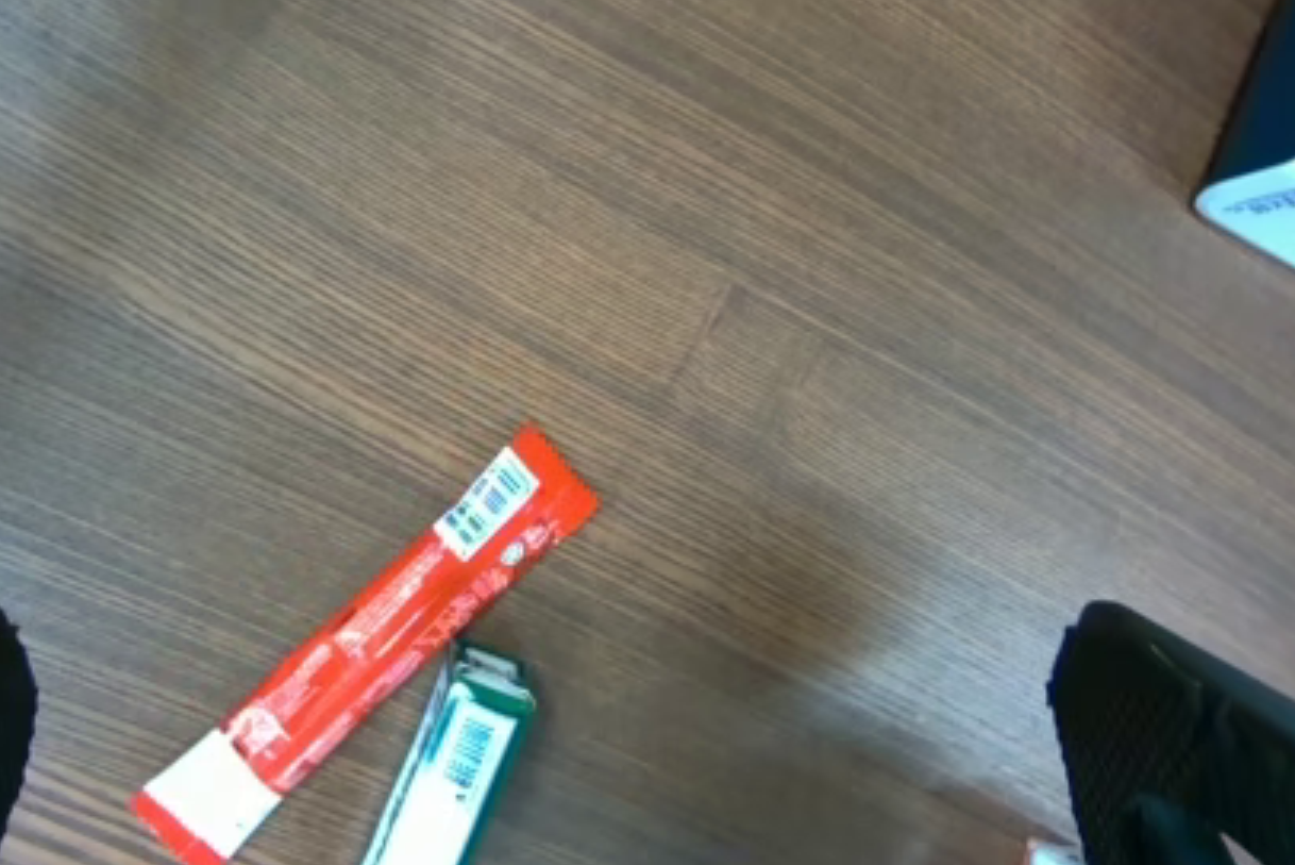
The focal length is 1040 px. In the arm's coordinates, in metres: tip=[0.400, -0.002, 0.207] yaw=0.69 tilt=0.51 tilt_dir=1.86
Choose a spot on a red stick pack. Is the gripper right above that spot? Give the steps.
Red stick pack: at (208, 799)
Going straight down, the gripper lands at: (385, 417)
Offset right in the picture: about -0.049 m
Offset up in the picture: about -0.107 m
Picture right, in the arm's axes = (cos(yaw), sin(yaw)) = (cos(0.69), sin(0.69)) = (0.771, 0.637)
Picture up, in the arm's axes = (-sin(yaw), cos(yaw)) = (-0.637, 0.771)
Move = offset right * picture right + offset up * picture up = -0.049 * (0.771, 0.637) + (-0.107) * (-0.637, 0.771) = (0.030, -0.114) m
Target = tip + move = (0.400, -0.002) + (0.030, -0.114) = (0.430, -0.116) m
Length of the move = sqrt(0.030^2 + (-0.114)^2) = 0.118 m
Lined up (within 0.02 m)? 0.118 >= 0.02, so no
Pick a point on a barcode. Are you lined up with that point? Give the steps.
Barcode: at (505, 483)
Going straight down, the gripper lands at: (385, 417)
Offset right in the picture: about 0.035 m
Offset up in the picture: about -0.020 m
Picture right, in the arm's axes = (cos(yaw), sin(yaw)) = (cos(0.69), sin(0.69)) = (0.771, 0.637)
Picture up, in the arm's axes = (-sin(yaw), cos(yaw)) = (-0.637, 0.771)
Move = offset right * picture right + offset up * picture up = 0.035 * (0.771, 0.637) + (-0.020) * (-0.637, 0.771) = (0.040, 0.007) m
Target = tip + move = (0.400, -0.002) + (0.040, 0.007) = (0.440, 0.005) m
Length of the move = sqrt(0.040^2 + 0.007^2) = 0.041 m
Lined up (within 0.02 m)? 0.041 >= 0.02, so no
